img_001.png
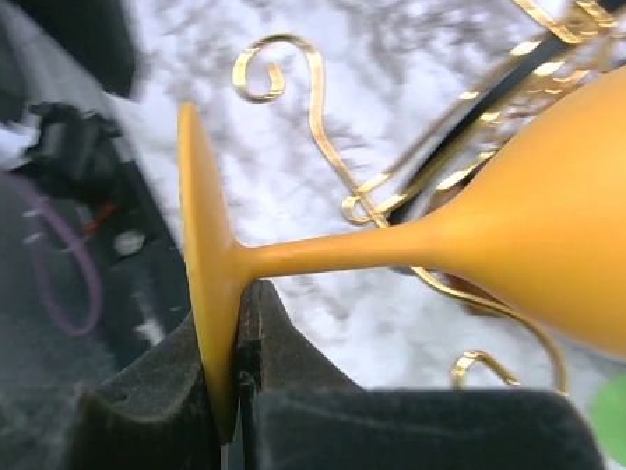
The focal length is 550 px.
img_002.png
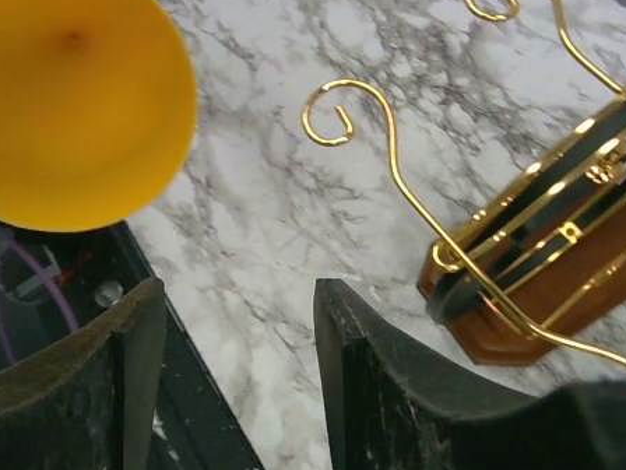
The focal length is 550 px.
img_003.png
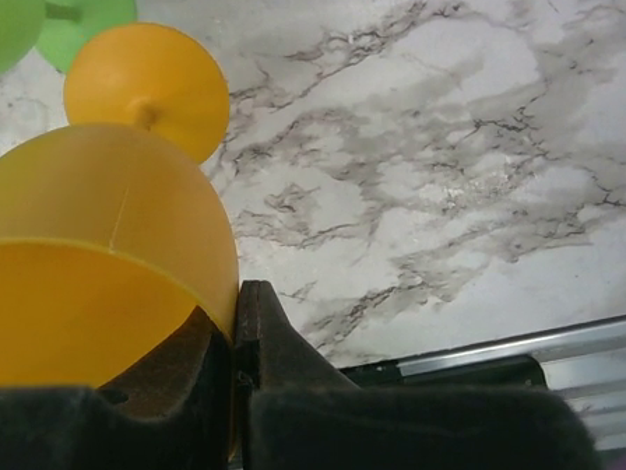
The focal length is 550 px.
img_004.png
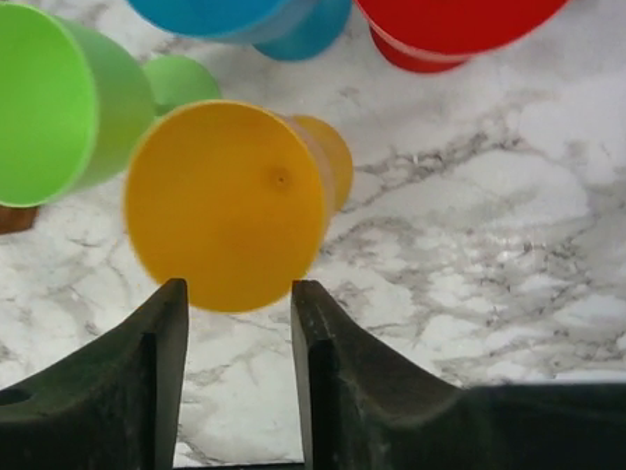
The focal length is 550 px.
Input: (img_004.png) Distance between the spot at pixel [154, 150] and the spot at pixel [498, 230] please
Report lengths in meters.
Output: About 0.230 metres.
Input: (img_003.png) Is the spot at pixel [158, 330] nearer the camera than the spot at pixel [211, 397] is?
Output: No.
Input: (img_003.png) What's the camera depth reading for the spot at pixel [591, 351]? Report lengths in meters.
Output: I'd say 0.362 metres.
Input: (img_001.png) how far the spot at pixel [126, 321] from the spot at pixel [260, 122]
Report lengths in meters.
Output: Looks like 0.266 metres.
